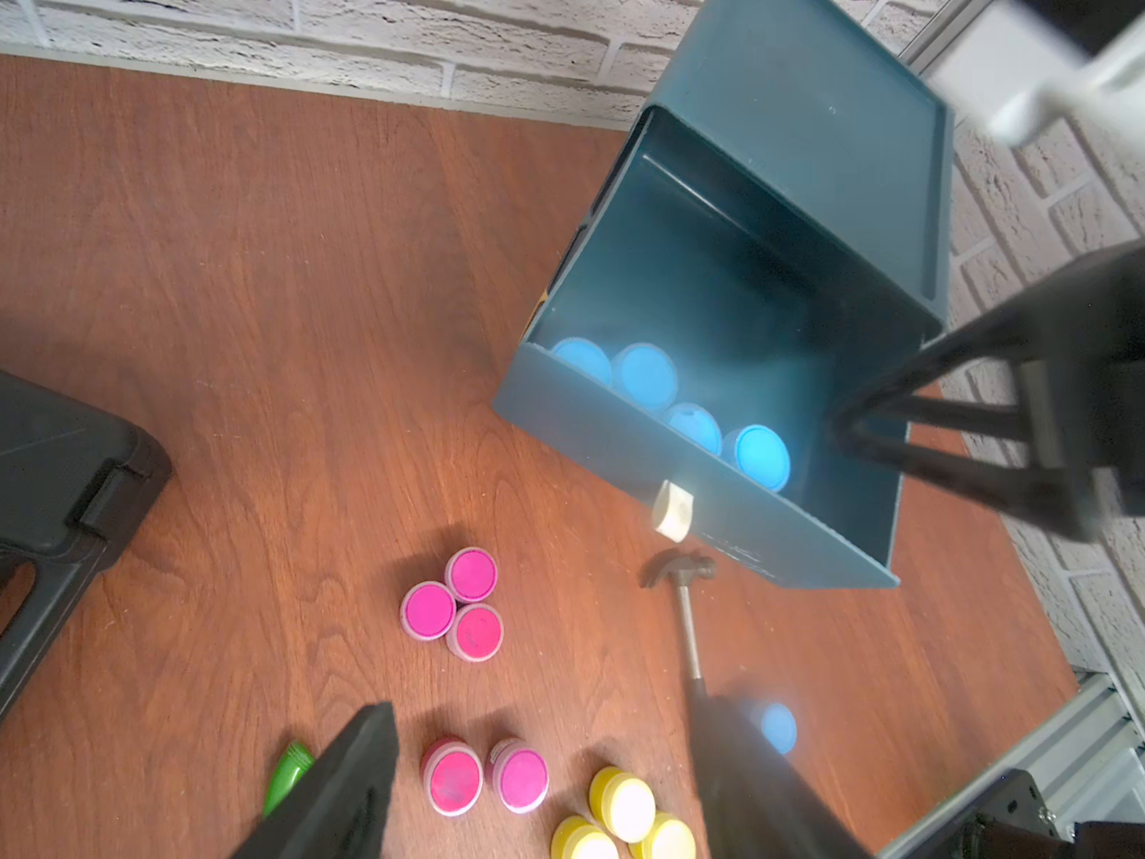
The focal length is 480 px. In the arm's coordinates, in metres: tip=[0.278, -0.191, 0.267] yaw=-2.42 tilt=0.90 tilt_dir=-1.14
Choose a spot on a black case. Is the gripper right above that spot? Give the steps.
Black case: at (13, 475)
Where the gripper would land: (418, 668)
Gap right in the image ≈ -0.202 m
Gap up in the image ≈ 0.085 m
Image right, in the arm's axes = (cos(yaw), sin(yaw)) = (cos(-2.42), sin(-2.42)) = (-0.751, -0.661)
Image up, in the arm's axes = (-sin(yaw), cos(yaw)) = (0.661, -0.751)
Move = gap right × image right + gap up × image up = -0.202 × (-0.751, -0.661) + 0.085 × (0.661, -0.751) = (0.208, 0.070) m
Target = tip + move = (0.278, -0.191) + (0.208, 0.070) = (0.486, -0.121) m
Distance to move = √(0.208² + 0.070²) = 0.219 m
Lined up (within 0.02 m)? 0.219 ≥ 0.02, so no
